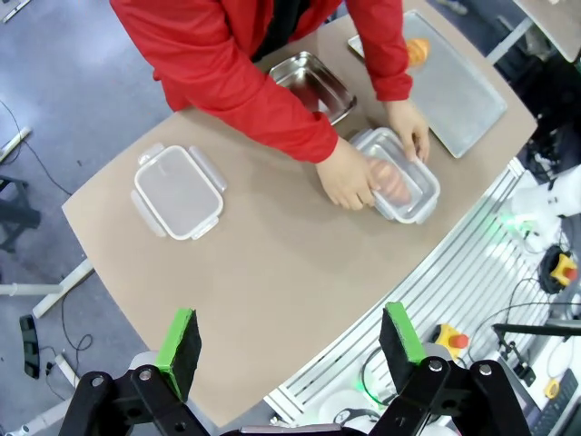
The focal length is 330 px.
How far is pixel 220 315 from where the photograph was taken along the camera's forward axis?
61.7 centimetres

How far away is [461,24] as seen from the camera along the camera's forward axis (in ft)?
6.339

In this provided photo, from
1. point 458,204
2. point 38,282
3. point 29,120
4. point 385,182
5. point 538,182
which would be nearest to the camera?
point 385,182

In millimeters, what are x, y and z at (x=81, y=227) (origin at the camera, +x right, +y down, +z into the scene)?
(-457, 10, 620)

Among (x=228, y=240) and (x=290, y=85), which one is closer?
(x=228, y=240)

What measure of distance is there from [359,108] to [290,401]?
72.3cm

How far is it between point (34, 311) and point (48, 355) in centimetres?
24.6

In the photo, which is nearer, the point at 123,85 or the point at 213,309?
the point at 213,309

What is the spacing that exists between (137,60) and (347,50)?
57.05 inches

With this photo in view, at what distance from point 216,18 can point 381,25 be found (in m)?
0.319

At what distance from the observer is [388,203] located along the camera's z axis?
0.676 m

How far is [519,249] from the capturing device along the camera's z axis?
856mm

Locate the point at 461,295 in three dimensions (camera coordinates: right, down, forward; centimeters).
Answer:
(47.6, 20.2, 81.6)

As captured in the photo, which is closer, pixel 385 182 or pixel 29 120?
pixel 385 182

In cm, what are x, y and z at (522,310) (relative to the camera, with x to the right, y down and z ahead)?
(72.7, 27.3, 82.6)

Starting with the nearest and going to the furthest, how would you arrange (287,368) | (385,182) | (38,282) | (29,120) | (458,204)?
(287,368) → (385,182) → (458,204) → (38,282) → (29,120)

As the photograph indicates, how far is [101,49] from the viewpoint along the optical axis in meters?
1.616

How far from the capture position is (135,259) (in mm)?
621

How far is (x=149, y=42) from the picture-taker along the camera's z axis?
38.4 centimetres

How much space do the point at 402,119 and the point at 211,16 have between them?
1.351 feet

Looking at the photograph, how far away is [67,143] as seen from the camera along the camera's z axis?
58.90 inches

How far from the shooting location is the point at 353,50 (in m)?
0.759

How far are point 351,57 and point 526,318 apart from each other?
93.3cm
